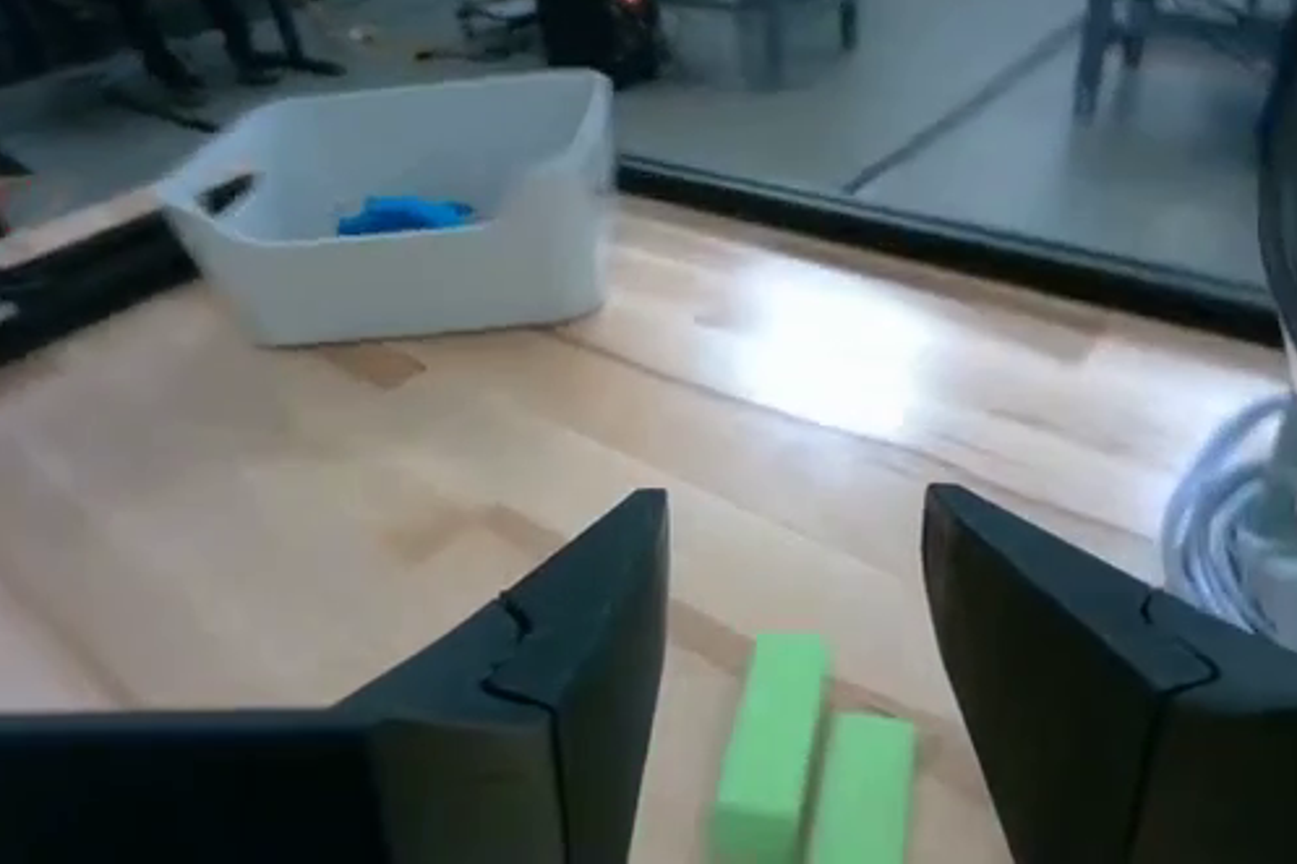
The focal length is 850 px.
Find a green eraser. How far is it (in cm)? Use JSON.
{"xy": [773, 737], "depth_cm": 21.1}
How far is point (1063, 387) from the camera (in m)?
0.330
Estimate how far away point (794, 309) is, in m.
0.399
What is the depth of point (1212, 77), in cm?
290.0
